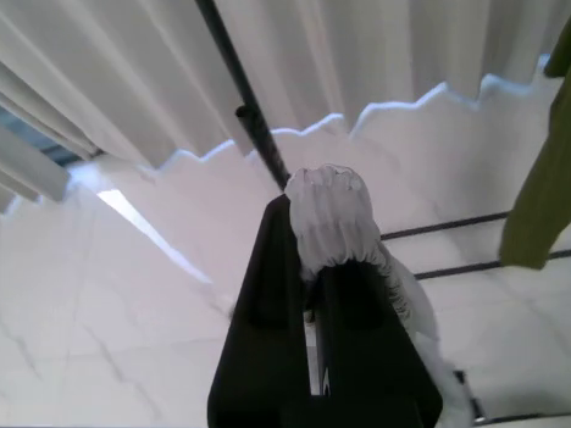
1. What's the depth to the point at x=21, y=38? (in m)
The depth is 1.109 m.
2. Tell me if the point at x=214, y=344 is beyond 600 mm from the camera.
yes
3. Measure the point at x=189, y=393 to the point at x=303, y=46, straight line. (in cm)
114.9 cm or so.
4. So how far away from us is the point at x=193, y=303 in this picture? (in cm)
Roughly 135.9 cm.
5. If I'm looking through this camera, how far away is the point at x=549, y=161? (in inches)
Roughly 22.7 in from the viewpoint.
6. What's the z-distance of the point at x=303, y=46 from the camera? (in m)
Somewhere near 1.278 m.
